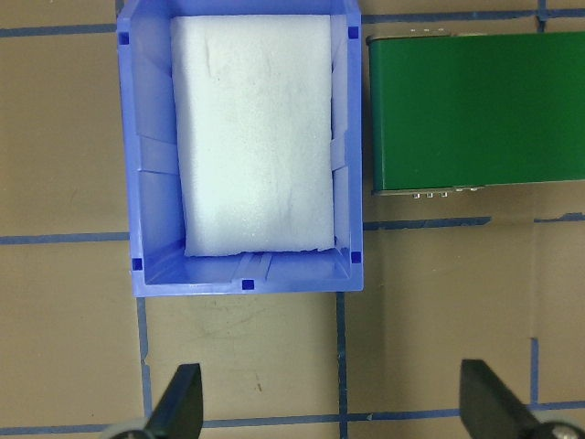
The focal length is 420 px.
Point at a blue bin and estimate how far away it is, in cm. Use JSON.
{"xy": [163, 272], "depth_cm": 40.8}
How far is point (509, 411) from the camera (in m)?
0.113
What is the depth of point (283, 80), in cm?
46.0
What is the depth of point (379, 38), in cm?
42.0
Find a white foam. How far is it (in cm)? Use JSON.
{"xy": [252, 73], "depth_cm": 45.9}
